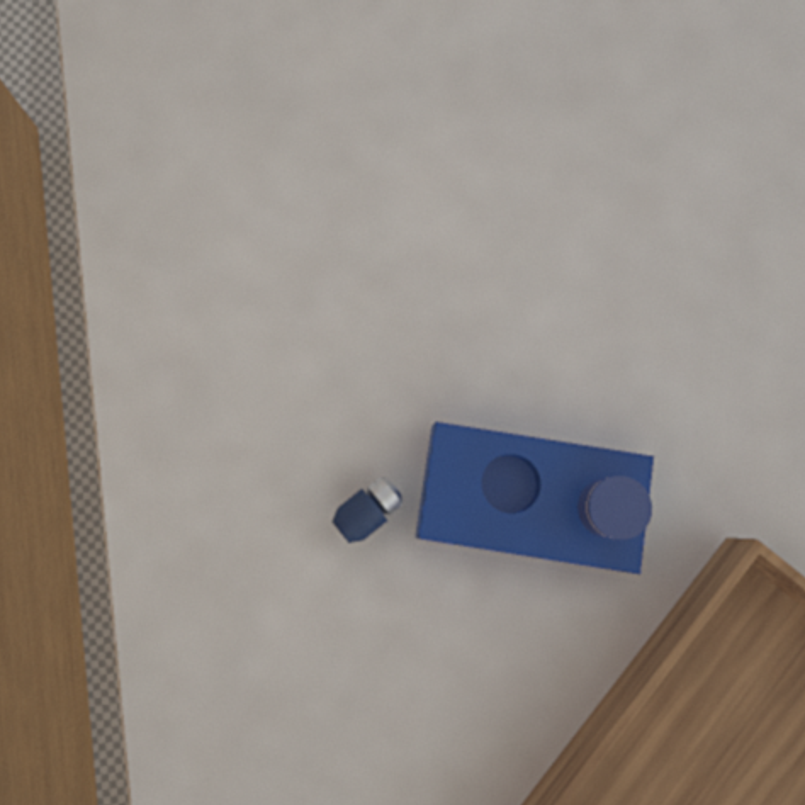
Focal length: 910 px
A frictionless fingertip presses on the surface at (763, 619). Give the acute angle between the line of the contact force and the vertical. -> 0 degrees.
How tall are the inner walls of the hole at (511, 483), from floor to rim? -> 12 mm.
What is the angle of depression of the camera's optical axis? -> 82 degrees.
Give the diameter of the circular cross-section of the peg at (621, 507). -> 31 mm.
